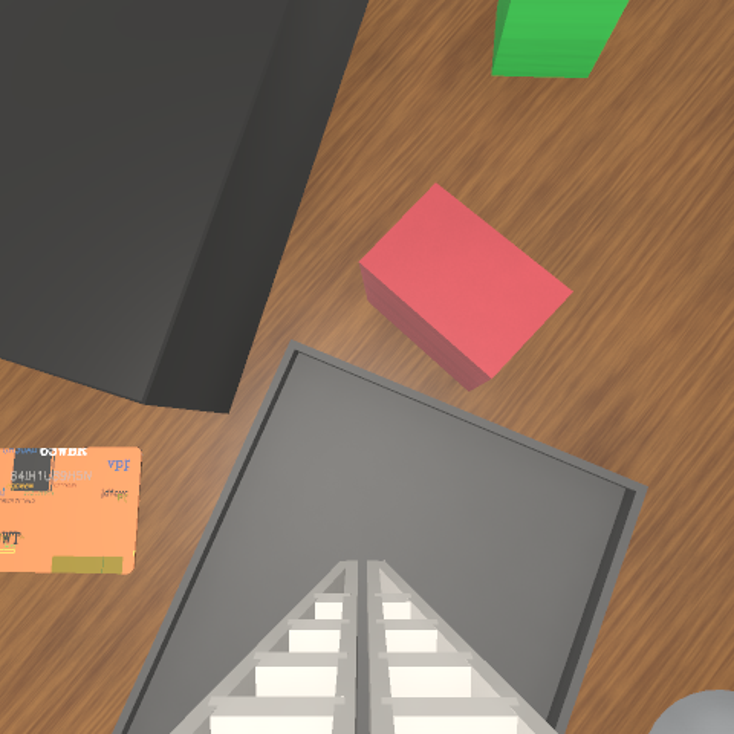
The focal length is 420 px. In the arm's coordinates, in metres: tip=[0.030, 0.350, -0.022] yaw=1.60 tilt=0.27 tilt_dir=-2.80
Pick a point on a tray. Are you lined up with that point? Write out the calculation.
Tray: pixel (412, 506)
Where the gripper would land: (375, 519)
Error right in the picture ≈ 0.015 m
Error up in the picture ≈ 0.006 m
Picture right, in the arm's axes = (cos(yaw), sin(yaw)) = (cos(1.60), sin(1.60)) = (-0.029, 1.000)
Picture up, in the arm's axes = (-sin(yaw), cos(yaw)) = (-1.000, -0.029)
Move = error right × picture right + error up × picture up = 0.015 × (-0.029, 1.000) + 0.006 × (-1.000, -0.029) = (-0.006, 0.015) m
Target = tip + move = (0.030, 0.350) + (-0.006, 0.015) = (0.024, 0.365) m
Distance to move = √((-0.006)² + 0.015²) = 0.016 m
Lined up (within 0.02 m)? 0.016 < 0.02, so yes
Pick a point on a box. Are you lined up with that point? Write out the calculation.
Box: pixel (97, 179)
Where the gripper would land: (375, 519)
Error right in the picture ≈ -0.088 m
Error up in the picture ≈ 0.119 m
Picture right, in the arm's axes = (cos(yaw), sin(yaw)) = (cos(1.60), sin(1.60)) = (-0.029, 1.000)
Picture up, in the arm's axes = (-sin(yaw), cos(yaw)) = (-1.000, -0.029)
Move = error right × picture right + error up × picture up = -0.088 × (-0.029, 1.000) + 0.119 × (-1.000, -0.029) = (-0.116, -0.091) m
Target = tip + move = (0.030, 0.350) + (-0.116, -0.091) = (-0.086, 0.259) m
Distance to move = √((-0.116)² + (-0.091)²) = 0.147 m
Lined up (within 0.02 m)? 0.147 ≥ 0.02, so no
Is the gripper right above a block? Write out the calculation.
Block: pixel (459, 288)
Where the gripper would land: (375, 519)
Error right in the picture ≈ 0.031 m
Error up in the picture ≈ 0.084 m
Picture right, in the arm's axes = (cos(yaw), sin(yaw)) = (cos(1.60), sin(1.60)) = (-0.029, 1.000)
Picture up, in the arm's axes = (-sin(yaw), cos(yaw)) = (-1.000, -0.029)
Move = error right × picture right + error up × picture up = 0.031 × (-0.029, 1.000) + 0.084 × (-1.000, -0.029) = (-0.085, 0.029) m
Target = tip + move = (0.030, 0.350) + (-0.085, 0.029) = (-0.055, 0.379) m
Distance to move = √((-0.085)² + 0.029²) = 0.090 m
Lined up (within 0.02 m)? 0.090 ≥ 0.02, so no
